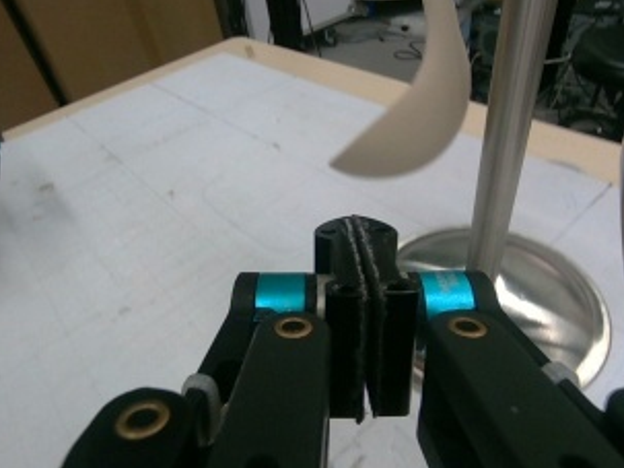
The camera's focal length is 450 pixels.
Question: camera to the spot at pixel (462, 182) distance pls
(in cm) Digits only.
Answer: 37.2

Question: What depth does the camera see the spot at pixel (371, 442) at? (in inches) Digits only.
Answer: 8.9

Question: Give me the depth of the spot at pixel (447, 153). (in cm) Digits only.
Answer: 40.7

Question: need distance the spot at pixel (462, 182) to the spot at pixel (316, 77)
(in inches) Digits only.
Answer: 13.3

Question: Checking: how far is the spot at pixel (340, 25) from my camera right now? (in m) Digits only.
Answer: 2.808

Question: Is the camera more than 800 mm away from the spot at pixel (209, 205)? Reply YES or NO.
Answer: NO.

